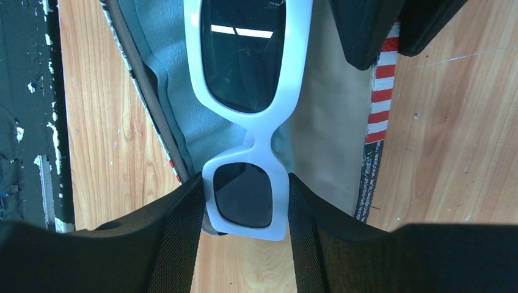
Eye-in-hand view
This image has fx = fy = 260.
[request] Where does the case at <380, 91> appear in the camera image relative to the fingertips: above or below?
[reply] above
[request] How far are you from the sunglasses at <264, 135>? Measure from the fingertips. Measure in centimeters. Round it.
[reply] 5 cm
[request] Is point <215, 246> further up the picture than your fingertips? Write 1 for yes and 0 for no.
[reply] 0
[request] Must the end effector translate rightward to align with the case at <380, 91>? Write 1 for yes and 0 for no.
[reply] 1
